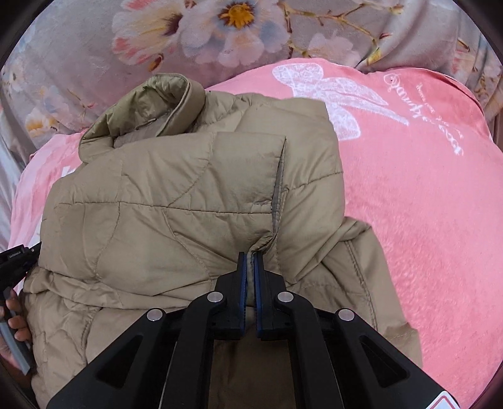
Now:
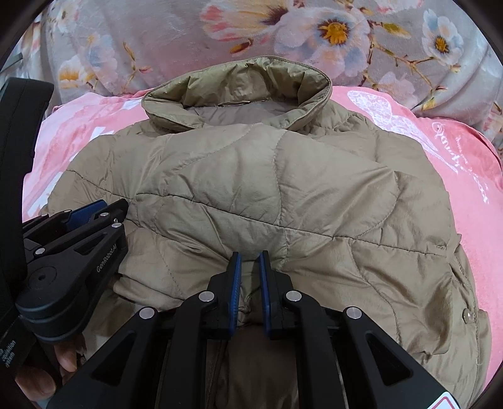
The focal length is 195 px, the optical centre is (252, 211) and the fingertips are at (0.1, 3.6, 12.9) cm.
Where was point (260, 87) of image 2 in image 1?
[159, 103]
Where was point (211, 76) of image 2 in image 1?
[120, 108]
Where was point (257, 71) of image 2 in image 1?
[152, 90]
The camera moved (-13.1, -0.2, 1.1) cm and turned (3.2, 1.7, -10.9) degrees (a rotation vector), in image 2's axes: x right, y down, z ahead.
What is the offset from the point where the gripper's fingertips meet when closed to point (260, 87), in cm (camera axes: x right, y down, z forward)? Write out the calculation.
Same point in image 1: (159, 103)
Lens distortion: too large to triangulate
Depth ≈ 23.9 cm
Right of the camera ≈ 1.2 cm
Down from the camera ≈ -17.6 cm
Offset = (right, down, depth) − fingertips = (1.2, -17.6, 23.9) − (0.1, 3.6, 12.9) = (1.1, -21.2, 11.0) cm
If I closed now, would that point be between the fingertips? no
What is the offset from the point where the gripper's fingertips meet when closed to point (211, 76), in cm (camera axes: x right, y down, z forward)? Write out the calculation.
Same point in image 1: (120, 108)
Lens distortion: too large to triangulate
Depth ≈ 22.6 cm
Right of the camera ≈ -5.9 cm
Down from the camera ≈ -19.3 cm
Offset = (right, down, depth) − fingertips = (-5.9, -19.3, 22.6) − (0.1, 3.6, 12.9) = (-6.0, -22.9, 9.7) cm
If I closed now, would that point be between the fingertips? no
